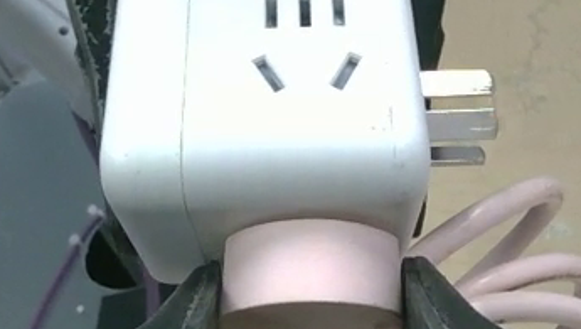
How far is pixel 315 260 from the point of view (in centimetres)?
12.7

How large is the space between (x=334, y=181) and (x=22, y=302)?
478 mm

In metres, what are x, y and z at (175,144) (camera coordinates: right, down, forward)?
(-0.019, -0.004, 0.124)

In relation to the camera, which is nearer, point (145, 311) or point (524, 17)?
point (145, 311)

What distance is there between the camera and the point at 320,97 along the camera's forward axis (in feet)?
0.417

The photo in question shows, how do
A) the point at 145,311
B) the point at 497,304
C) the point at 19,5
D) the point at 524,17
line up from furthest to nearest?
the point at 524,17 → the point at 145,311 → the point at 19,5 → the point at 497,304

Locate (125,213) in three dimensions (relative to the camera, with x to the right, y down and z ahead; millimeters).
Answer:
(-28, 8, 129)

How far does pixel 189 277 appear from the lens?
0.439 feet

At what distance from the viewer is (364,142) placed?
0.124 meters

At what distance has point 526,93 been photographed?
1.785 ft

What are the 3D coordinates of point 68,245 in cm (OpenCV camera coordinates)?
(-17.1, 6.2, 57.5)

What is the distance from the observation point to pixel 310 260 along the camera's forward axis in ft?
0.415

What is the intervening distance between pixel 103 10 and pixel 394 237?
81 millimetres

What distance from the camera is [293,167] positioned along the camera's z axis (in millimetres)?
124

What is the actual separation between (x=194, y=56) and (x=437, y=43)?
0.068m

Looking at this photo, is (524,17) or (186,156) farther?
(524,17)

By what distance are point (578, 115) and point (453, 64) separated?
0.386 ft

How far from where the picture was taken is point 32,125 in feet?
2.335

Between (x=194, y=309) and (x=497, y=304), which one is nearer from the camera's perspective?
(x=194, y=309)

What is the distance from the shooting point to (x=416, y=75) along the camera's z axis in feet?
0.432

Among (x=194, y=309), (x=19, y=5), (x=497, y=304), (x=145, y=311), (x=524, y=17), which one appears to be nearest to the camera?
(x=194, y=309)

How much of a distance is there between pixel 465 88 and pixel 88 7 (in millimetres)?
86

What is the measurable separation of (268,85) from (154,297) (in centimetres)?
40.1
